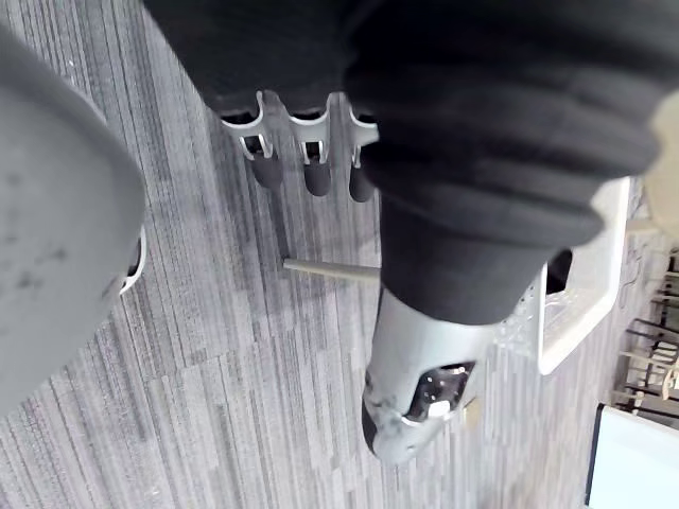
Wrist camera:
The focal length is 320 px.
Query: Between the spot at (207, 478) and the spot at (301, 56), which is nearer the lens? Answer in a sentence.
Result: Comparing the spot at (301, 56) and the spot at (207, 478), the smaller distance from the camera belongs to the spot at (301, 56).
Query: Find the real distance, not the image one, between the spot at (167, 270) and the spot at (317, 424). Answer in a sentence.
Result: The 3D distance between the spot at (167, 270) and the spot at (317, 424) comes to 54.1 centimeters.
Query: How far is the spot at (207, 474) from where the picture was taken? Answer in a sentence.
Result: In this image, the depth of the spot at (207, 474) is roughly 66.3 centimeters.
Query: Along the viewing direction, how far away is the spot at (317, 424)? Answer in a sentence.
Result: The estimated depth of the spot at (317, 424) from the camera is 83.5 centimeters.
